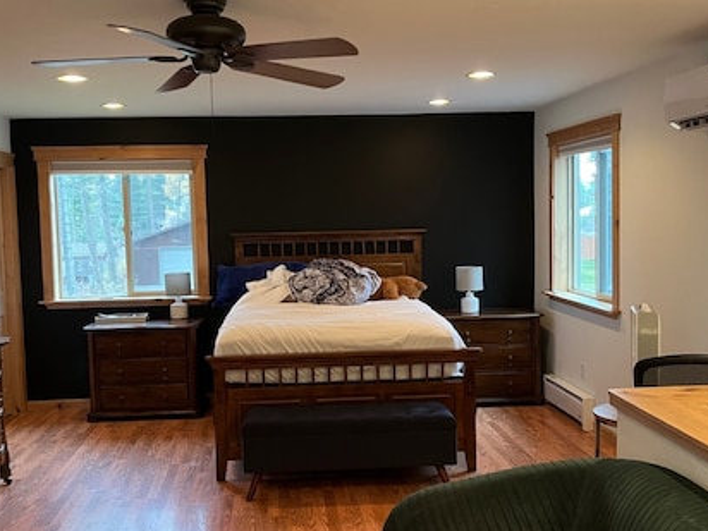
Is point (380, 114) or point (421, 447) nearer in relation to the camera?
point (421, 447)

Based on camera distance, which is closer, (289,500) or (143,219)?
(289,500)

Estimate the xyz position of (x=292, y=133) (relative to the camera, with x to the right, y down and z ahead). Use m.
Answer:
(-0.51, -1.10, 6.19)

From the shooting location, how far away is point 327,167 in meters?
6.23

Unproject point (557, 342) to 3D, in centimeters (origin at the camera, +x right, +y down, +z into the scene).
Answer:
(159, 60, 581)

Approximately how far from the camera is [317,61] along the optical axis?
3.96 meters

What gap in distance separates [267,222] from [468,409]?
8.61 feet

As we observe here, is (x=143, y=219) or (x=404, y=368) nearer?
(x=404, y=368)

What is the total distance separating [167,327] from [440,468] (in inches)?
97.7

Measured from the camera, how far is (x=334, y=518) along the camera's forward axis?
374cm

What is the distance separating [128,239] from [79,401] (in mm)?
1405

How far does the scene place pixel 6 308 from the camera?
5.85m

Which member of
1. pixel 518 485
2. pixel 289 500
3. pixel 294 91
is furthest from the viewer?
pixel 294 91

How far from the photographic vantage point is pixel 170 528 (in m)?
3.63

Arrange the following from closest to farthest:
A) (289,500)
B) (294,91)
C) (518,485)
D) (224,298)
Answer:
(518,485), (289,500), (294,91), (224,298)

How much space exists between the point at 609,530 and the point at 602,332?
307cm

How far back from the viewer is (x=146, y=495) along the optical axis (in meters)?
4.09

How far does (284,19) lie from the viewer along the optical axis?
3026 millimetres

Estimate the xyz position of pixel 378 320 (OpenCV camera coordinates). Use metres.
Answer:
(0.15, 0.34, 4.53)

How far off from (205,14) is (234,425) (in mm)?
2432

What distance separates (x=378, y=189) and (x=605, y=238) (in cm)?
193

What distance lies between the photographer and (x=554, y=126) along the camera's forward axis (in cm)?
583

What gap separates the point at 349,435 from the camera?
157 inches
